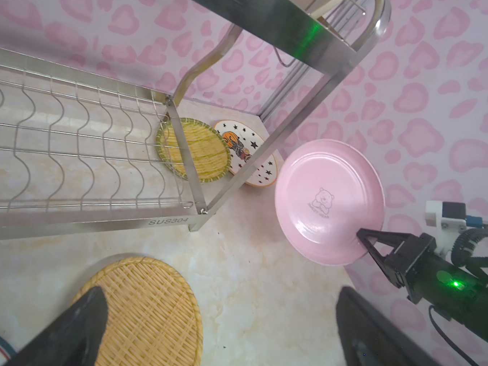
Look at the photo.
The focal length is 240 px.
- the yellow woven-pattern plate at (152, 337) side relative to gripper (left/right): Left.
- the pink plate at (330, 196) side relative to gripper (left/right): Right.
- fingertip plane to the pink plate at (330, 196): 30.7 centimetres.
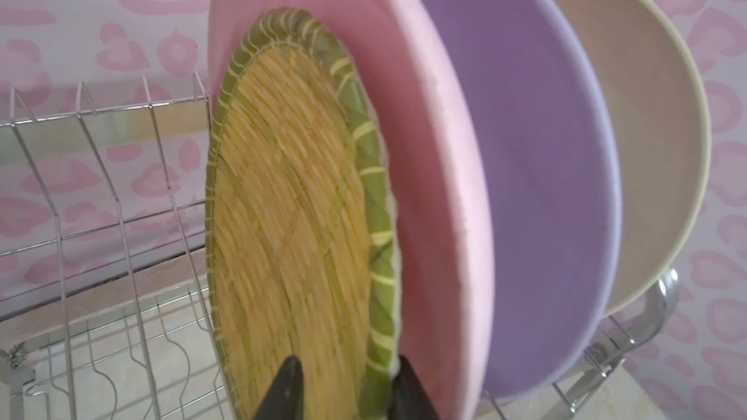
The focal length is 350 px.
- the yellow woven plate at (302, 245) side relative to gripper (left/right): Left.
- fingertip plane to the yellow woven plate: 4.5 centimetres.
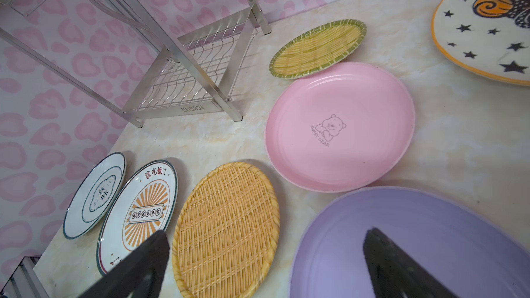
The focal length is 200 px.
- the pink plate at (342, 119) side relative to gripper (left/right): Right.
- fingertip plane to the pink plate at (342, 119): 20.8 centimetres.
